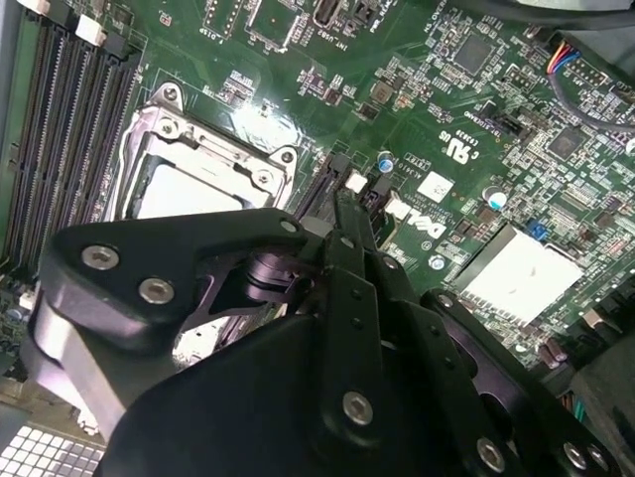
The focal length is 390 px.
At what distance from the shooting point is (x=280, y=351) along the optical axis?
0.08 meters

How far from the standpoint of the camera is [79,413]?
0.808 feet

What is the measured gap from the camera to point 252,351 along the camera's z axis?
0.242 feet

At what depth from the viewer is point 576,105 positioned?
0.16m

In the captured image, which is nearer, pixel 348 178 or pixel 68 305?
pixel 68 305

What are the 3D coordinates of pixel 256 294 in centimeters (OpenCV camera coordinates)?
(-1.7, 1.6, 11.0)

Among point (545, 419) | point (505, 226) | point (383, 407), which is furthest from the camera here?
point (505, 226)

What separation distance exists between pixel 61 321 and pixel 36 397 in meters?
0.23

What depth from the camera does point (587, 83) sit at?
15.7 centimetres

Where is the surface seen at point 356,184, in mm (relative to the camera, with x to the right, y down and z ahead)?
(17, -21, 164)

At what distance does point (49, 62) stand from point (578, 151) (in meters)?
0.23

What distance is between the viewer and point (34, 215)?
198 mm

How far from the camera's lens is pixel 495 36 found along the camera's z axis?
151mm

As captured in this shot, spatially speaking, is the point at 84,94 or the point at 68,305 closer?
the point at 68,305

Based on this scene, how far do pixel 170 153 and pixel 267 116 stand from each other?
0.05 metres

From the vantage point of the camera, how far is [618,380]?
7.27 inches

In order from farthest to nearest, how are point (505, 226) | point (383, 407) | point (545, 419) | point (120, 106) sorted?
point (505, 226), point (120, 106), point (545, 419), point (383, 407)

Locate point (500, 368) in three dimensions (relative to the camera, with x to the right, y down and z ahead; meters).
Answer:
(0.048, 0.034, 0.101)

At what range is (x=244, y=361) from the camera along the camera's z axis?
0.07 metres

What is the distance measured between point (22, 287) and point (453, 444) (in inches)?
9.04

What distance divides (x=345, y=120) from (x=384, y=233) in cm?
5.1

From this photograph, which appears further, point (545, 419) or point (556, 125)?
point (556, 125)
